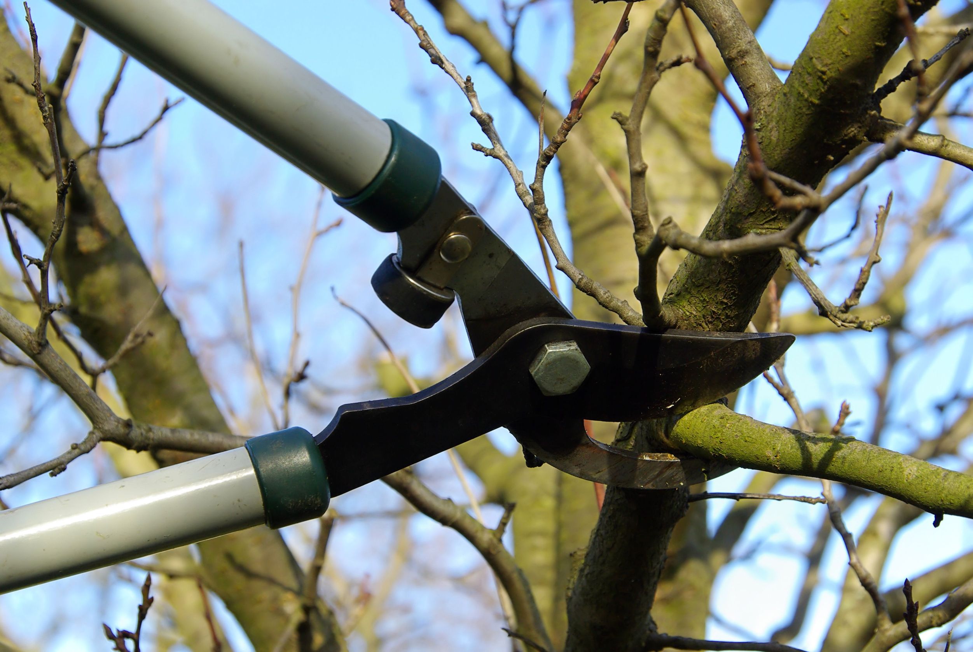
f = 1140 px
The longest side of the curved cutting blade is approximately 0.185 m.
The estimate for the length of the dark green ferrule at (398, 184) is 0.034 m.
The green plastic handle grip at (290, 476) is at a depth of 0.411 m.
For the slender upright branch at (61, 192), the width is 0.007 m.
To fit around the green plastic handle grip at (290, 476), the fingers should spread 0.033 m.
